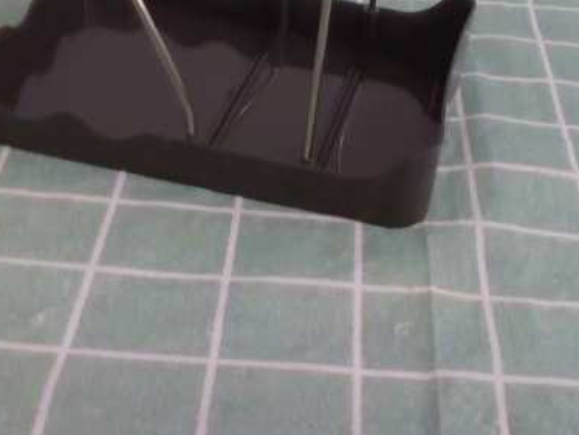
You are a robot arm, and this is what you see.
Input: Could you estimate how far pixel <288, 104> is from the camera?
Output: 44.9 centimeters
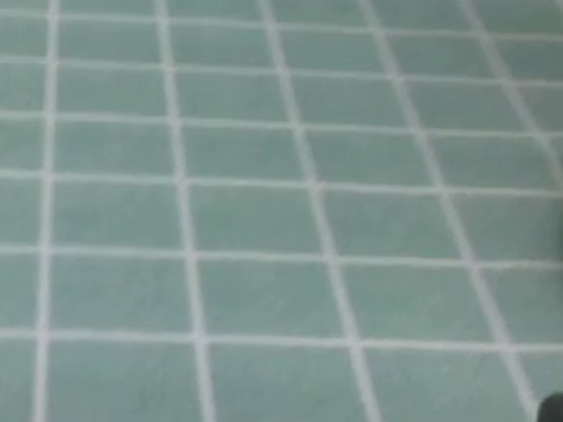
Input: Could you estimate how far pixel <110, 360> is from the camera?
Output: 35.8 centimeters
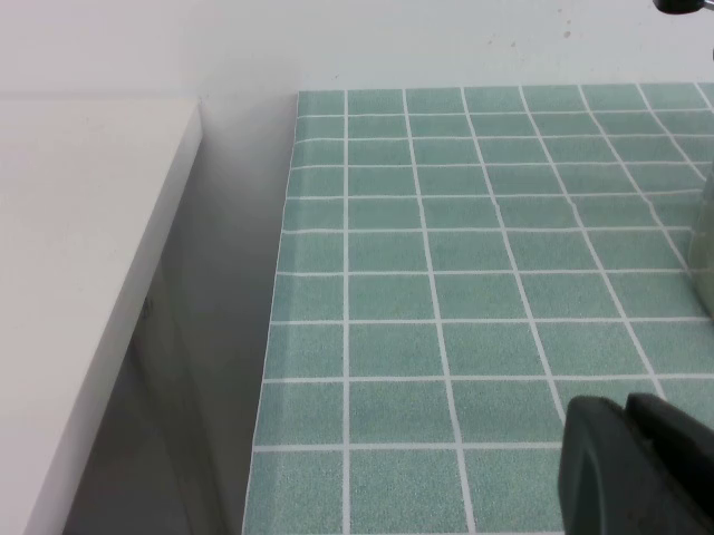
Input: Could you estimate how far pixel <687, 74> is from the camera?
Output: 58.3 centimeters
